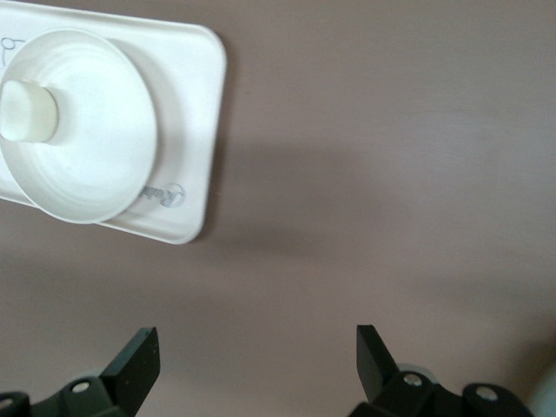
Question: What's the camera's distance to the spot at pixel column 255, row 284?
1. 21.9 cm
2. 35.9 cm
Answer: 2. 35.9 cm

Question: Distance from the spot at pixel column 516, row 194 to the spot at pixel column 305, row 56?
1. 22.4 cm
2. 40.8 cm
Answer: 1. 22.4 cm

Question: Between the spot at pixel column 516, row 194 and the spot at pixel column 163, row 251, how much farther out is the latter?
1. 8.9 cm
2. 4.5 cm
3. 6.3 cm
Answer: 1. 8.9 cm

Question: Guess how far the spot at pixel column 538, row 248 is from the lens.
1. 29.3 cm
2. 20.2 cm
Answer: 1. 29.3 cm

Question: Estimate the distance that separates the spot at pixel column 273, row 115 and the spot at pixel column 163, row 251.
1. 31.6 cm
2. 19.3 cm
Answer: 2. 19.3 cm

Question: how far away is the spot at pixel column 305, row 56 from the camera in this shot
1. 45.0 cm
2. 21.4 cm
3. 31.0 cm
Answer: 3. 31.0 cm

